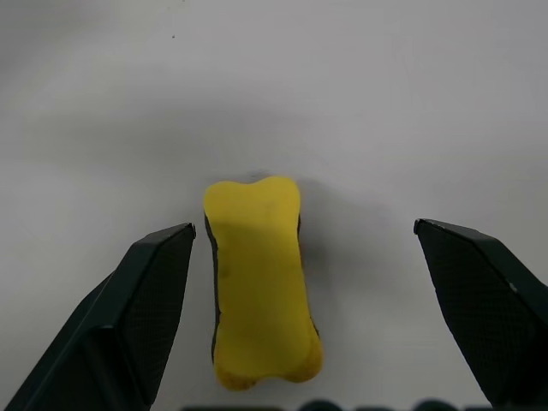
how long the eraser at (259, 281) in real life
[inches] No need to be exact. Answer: 3
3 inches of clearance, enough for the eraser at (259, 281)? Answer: Yes
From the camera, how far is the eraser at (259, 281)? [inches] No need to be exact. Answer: 5
